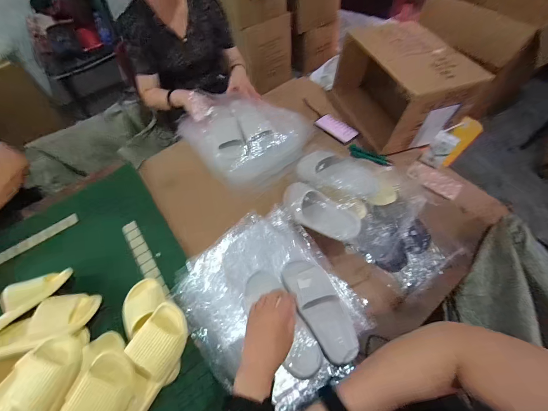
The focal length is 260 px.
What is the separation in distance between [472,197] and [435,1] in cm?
118.2

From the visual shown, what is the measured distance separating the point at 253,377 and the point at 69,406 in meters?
0.412

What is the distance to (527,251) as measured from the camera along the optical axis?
2.003 feet

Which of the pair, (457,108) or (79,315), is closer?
(79,315)

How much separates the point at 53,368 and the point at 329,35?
2119 mm

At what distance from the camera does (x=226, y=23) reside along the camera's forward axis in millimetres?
1041

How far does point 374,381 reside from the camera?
311 mm

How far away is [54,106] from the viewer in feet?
5.761

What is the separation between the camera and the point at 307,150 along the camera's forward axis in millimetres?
840

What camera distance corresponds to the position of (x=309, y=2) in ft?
5.472

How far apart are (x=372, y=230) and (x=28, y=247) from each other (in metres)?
0.988

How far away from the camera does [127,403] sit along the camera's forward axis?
536 mm

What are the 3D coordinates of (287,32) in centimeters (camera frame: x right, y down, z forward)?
(8.5, -109.6, 165.1)

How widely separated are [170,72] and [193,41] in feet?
0.499

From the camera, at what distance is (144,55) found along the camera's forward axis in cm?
99.5

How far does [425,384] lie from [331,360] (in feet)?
1.127

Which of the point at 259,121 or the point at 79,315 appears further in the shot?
the point at 259,121

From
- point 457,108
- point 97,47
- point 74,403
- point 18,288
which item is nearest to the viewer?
point 74,403

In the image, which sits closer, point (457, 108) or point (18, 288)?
point (18, 288)

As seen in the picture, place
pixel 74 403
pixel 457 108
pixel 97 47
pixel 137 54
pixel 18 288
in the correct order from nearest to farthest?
1. pixel 74 403
2. pixel 18 288
3. pixel 457 108
4. pixel 137 54
5. pixel 97 47

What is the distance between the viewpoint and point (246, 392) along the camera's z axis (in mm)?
347

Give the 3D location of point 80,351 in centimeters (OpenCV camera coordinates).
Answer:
(-41.8, 31.5, 56.5)

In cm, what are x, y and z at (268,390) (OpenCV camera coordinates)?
(-0.8, 25.2, 35.6)
